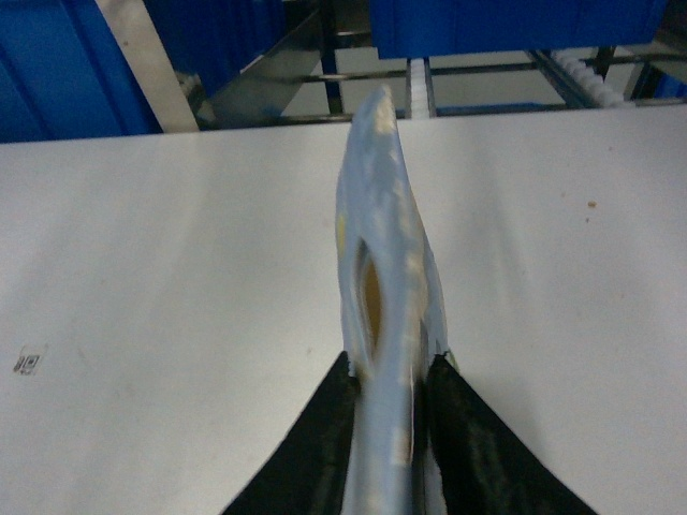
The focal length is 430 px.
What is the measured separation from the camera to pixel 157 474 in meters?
0.207

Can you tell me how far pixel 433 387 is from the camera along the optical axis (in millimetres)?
86

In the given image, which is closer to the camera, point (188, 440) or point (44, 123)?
point (188, 440)

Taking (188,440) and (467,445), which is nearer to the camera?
(467,445)

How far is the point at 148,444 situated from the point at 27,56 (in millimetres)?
430

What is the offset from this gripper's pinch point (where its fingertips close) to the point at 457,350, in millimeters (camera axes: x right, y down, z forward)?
(45, 20, 122)

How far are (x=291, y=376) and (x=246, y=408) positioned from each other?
28 millimetres

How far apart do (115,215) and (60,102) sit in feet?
0.726

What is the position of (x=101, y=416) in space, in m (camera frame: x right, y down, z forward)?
(-0.133, 0.080, 0.228)

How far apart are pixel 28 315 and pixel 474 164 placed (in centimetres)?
32.1

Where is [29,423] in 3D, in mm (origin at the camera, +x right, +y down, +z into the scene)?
(-173, 84, 230)

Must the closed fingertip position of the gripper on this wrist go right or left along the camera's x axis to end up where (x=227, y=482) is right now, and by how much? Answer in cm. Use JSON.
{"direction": "left", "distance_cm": 6.8}

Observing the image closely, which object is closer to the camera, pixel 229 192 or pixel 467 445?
pixel 467 445

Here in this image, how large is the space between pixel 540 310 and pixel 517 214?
0.245 feet

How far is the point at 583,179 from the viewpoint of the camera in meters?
0.294

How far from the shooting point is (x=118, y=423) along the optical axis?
8.86 inches

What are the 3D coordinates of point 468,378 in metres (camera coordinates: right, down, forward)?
(0.057, 0.055, 0.213)

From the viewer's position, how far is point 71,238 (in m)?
0.324

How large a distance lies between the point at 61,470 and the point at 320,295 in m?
0.157

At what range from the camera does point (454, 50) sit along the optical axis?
707 millimetres

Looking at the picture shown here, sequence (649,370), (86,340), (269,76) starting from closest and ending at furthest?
(649,370) → (86,340) → (269,76)

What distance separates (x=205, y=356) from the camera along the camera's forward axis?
0.244 m

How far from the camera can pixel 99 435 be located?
22.2cm

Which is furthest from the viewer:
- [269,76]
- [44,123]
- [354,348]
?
[269,76]

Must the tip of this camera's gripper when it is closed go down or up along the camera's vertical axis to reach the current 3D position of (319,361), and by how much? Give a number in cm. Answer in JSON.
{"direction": "down", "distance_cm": 2.8}

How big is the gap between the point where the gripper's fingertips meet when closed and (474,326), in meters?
0.142

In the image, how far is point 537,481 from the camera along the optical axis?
0.064m
